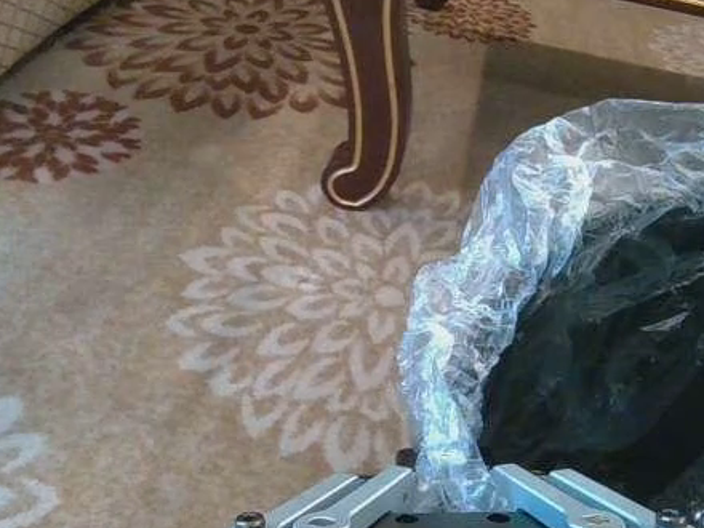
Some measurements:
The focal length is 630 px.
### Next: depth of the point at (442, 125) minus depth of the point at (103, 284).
Measured from the camera, the point at (442, 125) sits behind the point at (103, 284) by 30.4 centimetres.

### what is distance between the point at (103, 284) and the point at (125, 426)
A string stretched from the point at (103, 284) to the point at (125, 426) would measure 18.8 centimetres.

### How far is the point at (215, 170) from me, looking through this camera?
The distance from the camera to the point at (215, 170) is 87.3 centimetres.

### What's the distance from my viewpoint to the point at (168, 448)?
The point at (168, 448) lies at roughly 56.1 centimetres from the camera.

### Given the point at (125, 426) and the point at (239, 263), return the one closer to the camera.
Comparing the point at (125, 426) and the point at (239, 263), the smaller distance from the camera belongs to the point at (125, 426).

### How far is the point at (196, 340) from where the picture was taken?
The estimated depth of the point at (196, 340) from the camera is 65.4 centimetres.

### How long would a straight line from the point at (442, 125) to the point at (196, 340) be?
The direct distance between the point at (442, 125) and the point at (196, 340) works out to 54.9 centimetres.

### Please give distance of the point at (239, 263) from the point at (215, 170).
The straight-line distance between the point at (239, 263) and the point at (215, 170) is 18.6 centimetres.

